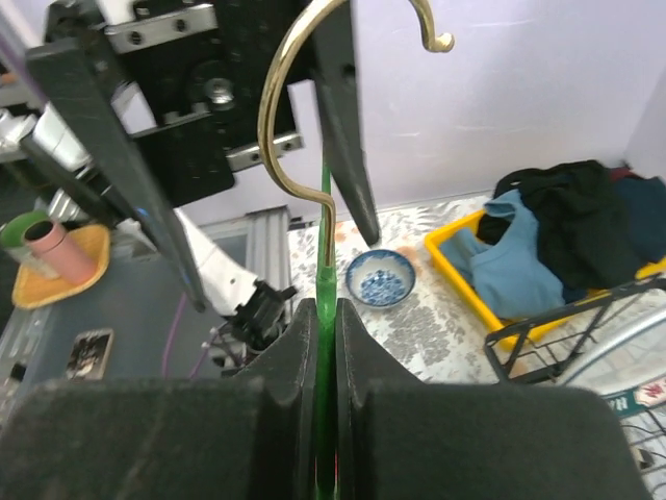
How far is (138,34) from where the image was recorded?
172 millimetres

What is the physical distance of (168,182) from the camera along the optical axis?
218 millimetres

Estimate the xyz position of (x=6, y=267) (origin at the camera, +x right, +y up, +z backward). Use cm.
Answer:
(-76.1, -2.9, -94.0)

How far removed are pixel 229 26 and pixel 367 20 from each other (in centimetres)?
53.1

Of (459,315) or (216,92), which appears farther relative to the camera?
(459,315)

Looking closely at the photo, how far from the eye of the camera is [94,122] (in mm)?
168

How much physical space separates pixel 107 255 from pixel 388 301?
2.010 feet

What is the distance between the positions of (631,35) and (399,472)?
35.64 inches

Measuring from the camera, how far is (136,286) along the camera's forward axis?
840 mm

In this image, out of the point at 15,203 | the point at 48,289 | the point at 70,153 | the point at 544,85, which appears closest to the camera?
the point at 70,153

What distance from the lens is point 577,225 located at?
617 millimetres

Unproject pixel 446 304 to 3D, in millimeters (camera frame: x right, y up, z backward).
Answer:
(198, -87, -713)

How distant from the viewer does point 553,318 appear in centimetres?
41.9

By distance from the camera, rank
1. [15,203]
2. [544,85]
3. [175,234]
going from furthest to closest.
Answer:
[15,203] → [544,85] → [175,234]

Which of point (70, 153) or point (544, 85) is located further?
point (544, 85)

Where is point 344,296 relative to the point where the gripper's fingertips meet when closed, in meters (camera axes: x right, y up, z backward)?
(0.023, -0.058, -0.609)

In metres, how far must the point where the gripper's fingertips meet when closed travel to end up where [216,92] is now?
0.124

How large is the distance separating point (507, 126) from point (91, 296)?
913 millimetres

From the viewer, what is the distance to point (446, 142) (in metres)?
0.820

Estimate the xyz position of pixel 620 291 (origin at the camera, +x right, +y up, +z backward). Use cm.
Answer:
(27.7, -3.5, -39.0)

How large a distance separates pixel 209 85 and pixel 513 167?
832 mm

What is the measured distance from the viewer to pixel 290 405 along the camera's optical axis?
43 millimetres

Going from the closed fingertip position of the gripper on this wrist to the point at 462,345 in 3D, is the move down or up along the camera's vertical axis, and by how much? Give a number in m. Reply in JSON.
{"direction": "down", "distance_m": 0.128}

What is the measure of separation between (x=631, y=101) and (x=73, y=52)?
0.947 m

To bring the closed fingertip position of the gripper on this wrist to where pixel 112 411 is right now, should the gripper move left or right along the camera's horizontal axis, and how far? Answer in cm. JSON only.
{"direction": "left", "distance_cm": 1.6}

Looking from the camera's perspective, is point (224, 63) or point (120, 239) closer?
point (224, 63)

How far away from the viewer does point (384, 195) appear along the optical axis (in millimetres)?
916
